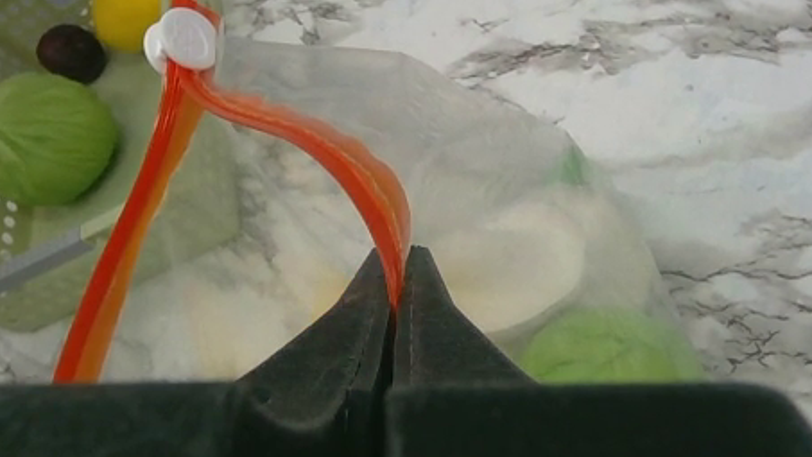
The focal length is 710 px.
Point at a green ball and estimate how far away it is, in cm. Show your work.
Position in the image: (45, 131)
Edges: (21, 204), (67, 80)
Span in the image = sqrt((67 - 21)^2 + (204 - 80)^2) = 132 px
Physical span ≈ 9.8 cm
Depth = focal length * physical span / span in the image = 710 * 9.8 / 132 = 52.7 cm
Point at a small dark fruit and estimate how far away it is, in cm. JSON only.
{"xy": [70, 51], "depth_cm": 58.6}
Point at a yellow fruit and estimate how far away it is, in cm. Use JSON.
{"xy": [126, 2], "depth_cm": 55.7}
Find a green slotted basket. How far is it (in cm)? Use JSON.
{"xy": [6, 266], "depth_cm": 43.4}
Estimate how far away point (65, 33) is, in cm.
58.9
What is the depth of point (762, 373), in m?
0.311
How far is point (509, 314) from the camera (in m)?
0.277
